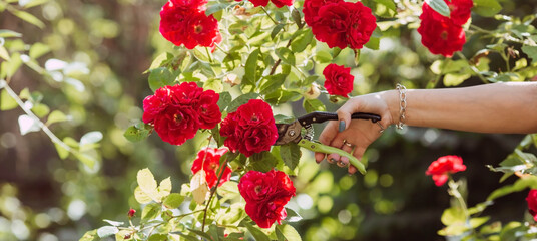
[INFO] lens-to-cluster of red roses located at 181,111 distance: 1.27 metres
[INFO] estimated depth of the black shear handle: 1.36 metres
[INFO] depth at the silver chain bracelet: 1.42 metres
